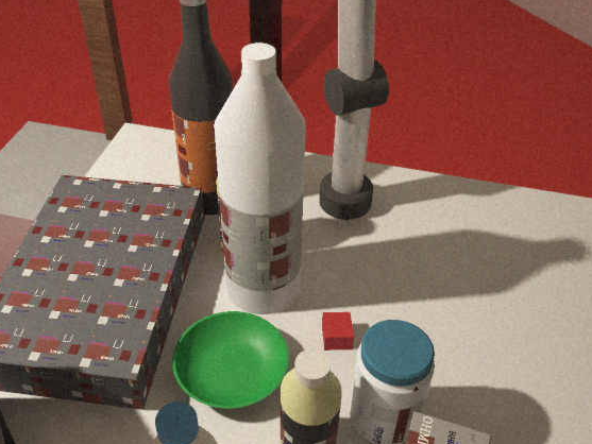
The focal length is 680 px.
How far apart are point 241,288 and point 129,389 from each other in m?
0.166

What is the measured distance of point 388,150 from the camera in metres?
2.543

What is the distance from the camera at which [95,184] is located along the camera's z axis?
33.53 inches

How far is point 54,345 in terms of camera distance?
0.669m

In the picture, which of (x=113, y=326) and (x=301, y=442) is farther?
(x=113, y=326)

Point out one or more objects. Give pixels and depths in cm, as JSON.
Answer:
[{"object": "bowl", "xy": [230, 359], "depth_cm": 72.3}, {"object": "box", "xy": [92, 291], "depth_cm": 72.2}, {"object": "block", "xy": [337, 330], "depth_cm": 73.1}]

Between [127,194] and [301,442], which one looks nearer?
[301,442]

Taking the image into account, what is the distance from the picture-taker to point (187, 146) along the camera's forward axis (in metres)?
0.819

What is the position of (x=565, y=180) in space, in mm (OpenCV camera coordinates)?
(954, -150, 2433)

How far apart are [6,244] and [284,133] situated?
154.2 centimetres

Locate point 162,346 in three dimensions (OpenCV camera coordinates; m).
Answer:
(-0.145, 0.135, 0.729)

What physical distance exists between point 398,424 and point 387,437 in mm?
24

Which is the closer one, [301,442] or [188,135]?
[301,442]

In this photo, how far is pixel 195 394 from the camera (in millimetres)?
673

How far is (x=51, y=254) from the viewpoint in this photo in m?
0.760

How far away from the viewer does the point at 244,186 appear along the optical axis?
64.4 cm

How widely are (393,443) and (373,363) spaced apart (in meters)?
0.110

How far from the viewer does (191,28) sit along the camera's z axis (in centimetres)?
73.2
